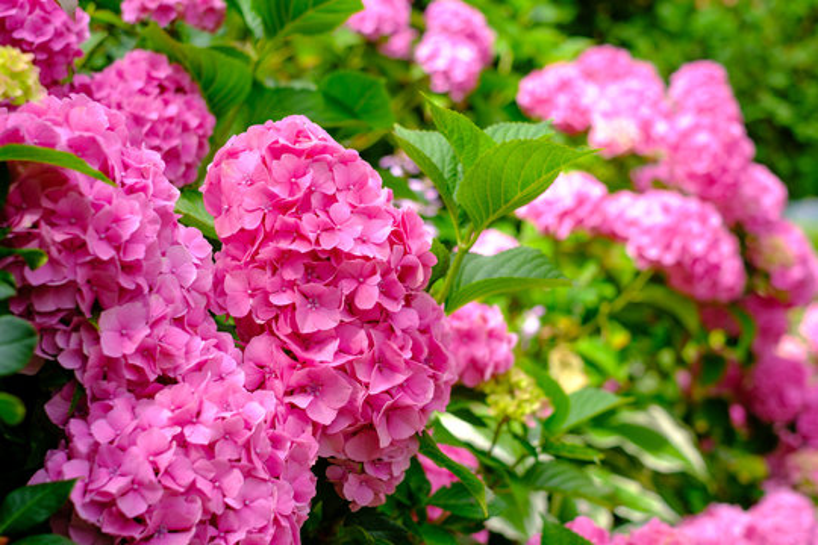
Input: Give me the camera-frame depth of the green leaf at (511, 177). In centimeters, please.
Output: 86.4 cm
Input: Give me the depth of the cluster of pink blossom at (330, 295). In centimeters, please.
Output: 79.0 cm
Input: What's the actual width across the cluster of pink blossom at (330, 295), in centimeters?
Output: 13.4 cm
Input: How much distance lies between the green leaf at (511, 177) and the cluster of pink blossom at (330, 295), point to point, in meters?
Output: 0.163 m
